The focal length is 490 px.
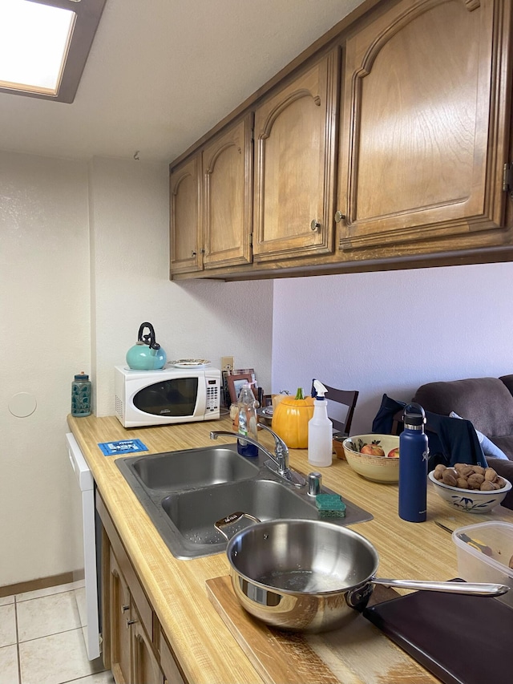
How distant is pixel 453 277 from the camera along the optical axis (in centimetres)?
378

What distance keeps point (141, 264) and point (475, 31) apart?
74.0 inches

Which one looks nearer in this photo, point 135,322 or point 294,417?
point 294,417

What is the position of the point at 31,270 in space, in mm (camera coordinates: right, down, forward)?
(-1102, -350, 2412)

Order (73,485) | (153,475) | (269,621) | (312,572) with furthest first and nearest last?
(73,485), (153,475), (312,572), (269,621)

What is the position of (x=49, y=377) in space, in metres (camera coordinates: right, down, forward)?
(-1.05, 0.18, 2.49)

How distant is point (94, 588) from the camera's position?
1.88m

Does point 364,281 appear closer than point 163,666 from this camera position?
No

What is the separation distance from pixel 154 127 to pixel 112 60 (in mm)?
553

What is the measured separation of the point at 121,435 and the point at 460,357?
9.35 ft

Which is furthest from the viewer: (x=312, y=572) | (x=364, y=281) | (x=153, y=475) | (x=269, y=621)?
(x=364, y=281)

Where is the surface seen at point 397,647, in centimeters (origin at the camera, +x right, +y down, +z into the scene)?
(24, 51, 83)

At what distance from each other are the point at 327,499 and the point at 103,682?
1345mm

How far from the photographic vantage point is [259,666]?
79 centimetres

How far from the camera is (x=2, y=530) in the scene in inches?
96.6

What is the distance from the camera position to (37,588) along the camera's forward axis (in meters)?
2.53

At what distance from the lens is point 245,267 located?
1.79 meters

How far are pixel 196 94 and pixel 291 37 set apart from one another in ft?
1.47

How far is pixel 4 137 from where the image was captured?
2.11 m

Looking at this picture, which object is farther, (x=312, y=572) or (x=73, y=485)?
(x=73, y=485)

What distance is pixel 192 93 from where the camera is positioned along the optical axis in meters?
1.64

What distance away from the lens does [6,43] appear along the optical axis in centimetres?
129

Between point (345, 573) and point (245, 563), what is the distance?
0.69 ft
